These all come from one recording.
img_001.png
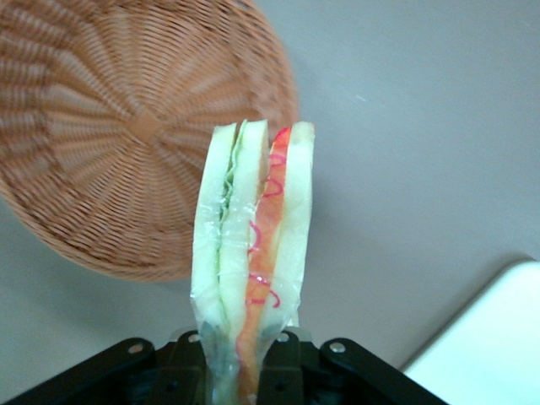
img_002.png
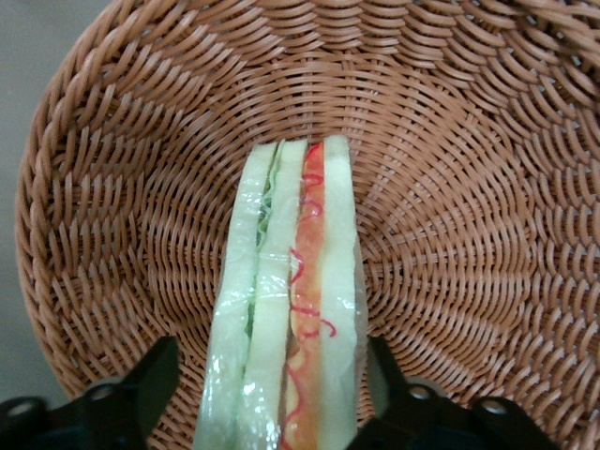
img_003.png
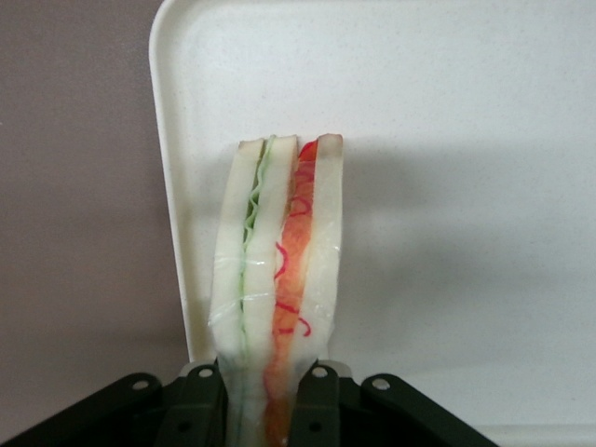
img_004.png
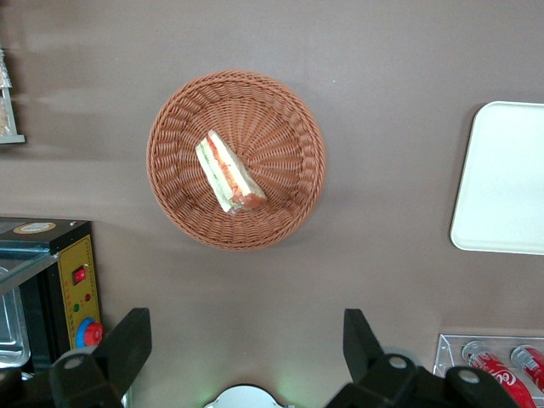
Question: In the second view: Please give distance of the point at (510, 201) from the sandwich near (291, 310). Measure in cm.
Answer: 12.8 centimeters.

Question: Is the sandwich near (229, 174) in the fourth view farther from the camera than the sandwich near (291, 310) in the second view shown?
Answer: Yes.

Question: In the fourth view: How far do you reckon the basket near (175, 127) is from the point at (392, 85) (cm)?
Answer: 36.9 centimeters.

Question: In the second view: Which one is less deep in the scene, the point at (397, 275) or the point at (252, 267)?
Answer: The point at (252, 267).

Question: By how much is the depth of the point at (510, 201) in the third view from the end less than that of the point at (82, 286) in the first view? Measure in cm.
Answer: 20.8 centimeters.

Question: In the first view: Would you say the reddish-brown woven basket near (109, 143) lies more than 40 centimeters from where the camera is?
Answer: No.

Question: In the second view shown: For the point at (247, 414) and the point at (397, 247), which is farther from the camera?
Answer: The point at (397, 247).

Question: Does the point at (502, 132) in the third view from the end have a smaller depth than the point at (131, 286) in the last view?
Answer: Yes.

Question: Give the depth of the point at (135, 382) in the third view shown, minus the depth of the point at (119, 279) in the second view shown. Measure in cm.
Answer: -9.5 centimeters.

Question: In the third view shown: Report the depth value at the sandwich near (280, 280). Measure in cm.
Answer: 12.4 centimeters.

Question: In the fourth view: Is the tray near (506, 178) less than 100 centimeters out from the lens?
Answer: Yes.

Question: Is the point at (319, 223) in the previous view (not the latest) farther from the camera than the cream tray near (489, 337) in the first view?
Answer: No.

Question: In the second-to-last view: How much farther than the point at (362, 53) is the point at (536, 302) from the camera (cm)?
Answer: 3.8 centimeters.

